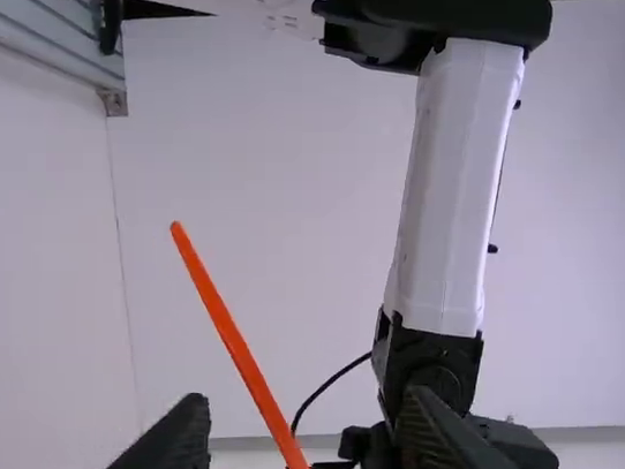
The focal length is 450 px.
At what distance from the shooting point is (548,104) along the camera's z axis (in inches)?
30.70

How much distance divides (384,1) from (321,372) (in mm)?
704

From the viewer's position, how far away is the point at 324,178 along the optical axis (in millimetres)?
795

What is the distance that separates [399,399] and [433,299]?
6.6cm

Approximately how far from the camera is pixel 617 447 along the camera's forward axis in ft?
2.71

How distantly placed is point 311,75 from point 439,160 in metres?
0.55

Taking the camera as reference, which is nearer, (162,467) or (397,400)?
(162,467)

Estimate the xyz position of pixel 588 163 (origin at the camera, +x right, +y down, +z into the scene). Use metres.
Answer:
(0.480, -0.124, 0.792)

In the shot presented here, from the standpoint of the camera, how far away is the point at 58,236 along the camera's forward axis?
61.5 centimetres

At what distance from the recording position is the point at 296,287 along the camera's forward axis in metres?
0.82

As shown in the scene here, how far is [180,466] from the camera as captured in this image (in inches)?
2.85

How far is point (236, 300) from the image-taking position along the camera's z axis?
823 millimetres

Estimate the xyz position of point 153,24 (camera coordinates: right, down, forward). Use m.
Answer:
(-0.265, -0.351, 0.761)

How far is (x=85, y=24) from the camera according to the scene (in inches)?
25.36

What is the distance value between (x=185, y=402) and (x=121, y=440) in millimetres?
825

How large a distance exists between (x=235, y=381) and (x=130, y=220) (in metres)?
0.36

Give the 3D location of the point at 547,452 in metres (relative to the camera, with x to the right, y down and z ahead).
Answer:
(0.155, 0.144, 0.294)

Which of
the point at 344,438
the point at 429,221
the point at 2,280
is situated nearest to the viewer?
the point at 429,221

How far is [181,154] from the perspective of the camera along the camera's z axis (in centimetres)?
78.8

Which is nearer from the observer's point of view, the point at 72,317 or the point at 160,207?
the point at 72,317

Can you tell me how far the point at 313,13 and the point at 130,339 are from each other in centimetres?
72.4

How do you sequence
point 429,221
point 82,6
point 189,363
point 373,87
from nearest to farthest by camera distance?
1. point 429,221
2. point 82,6
3. point 373,87
4. point 189,363

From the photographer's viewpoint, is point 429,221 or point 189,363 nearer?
point 429,221
